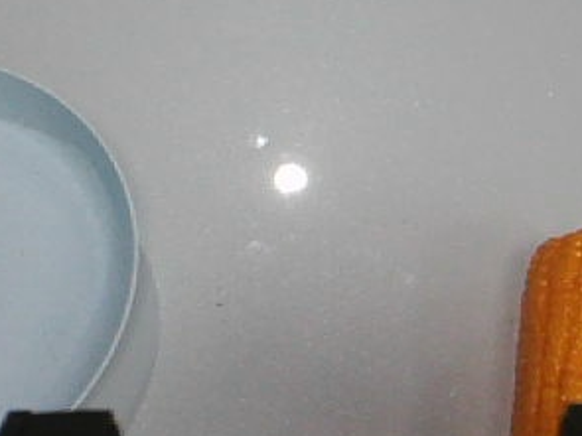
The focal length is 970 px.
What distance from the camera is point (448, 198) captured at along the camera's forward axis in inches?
15.95

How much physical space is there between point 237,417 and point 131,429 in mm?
41

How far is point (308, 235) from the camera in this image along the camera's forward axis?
404mm

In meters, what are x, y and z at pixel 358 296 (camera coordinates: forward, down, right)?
(0.388, 0.032, 0.027)

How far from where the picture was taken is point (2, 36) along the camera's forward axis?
0.472 m

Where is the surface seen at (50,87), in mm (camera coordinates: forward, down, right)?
(454, -60, -111)

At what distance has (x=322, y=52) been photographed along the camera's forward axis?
0.449 metres

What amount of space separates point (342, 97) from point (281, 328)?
0.373ft

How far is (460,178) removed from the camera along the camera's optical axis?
409 mm

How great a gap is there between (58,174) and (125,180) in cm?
4.1

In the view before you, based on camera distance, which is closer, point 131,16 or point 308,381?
point 308,381

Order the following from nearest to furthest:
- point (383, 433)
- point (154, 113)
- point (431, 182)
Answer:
point (383, 433)
point (431, 182)
point (154, 113)

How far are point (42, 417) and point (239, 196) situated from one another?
0.311m

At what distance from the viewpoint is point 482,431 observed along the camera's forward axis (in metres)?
0.357

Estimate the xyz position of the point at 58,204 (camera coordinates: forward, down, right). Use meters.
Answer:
(0.422, -0.006, -0.100)

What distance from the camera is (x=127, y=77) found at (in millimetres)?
453

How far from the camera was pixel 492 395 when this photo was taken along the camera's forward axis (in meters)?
0.363

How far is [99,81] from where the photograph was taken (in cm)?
45.3

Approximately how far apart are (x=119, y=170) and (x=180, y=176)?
0.029 meters

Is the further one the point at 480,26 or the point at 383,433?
the point at 480,26

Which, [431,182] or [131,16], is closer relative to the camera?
[431,182]

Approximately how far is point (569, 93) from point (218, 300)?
178 mm

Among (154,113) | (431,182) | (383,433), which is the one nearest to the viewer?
(383,433)
